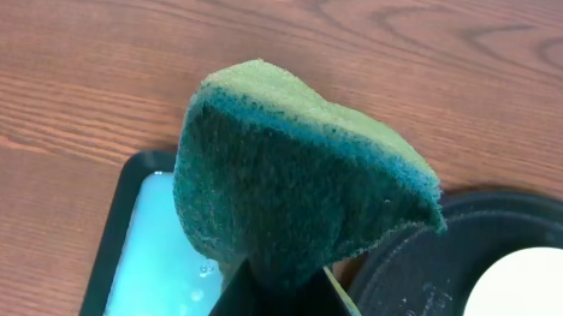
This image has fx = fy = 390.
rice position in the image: Not in frame.
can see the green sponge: Yes.
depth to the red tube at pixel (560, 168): No red tube in this image.
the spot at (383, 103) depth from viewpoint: 17.0 inches.
